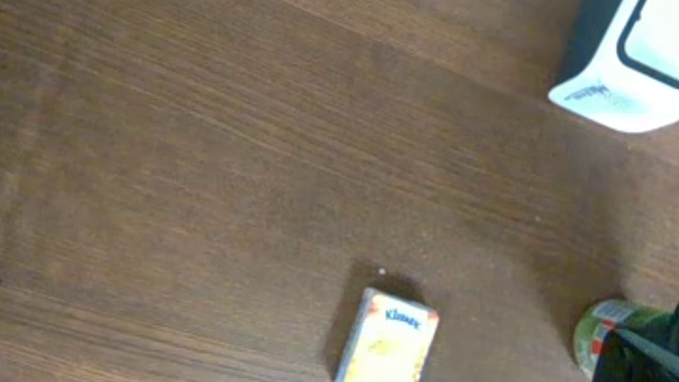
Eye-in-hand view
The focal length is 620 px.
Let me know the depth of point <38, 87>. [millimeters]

I'd estimate 391 mm.

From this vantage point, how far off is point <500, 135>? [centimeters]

Point <500, 135> sits about 48.5 cm away.

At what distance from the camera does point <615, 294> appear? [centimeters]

Approximately 51.4 cm.

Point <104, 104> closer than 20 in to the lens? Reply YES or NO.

YES

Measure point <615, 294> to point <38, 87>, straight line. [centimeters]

Looks like 46.3 cm.

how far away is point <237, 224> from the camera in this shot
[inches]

I'd say 16.9 in.

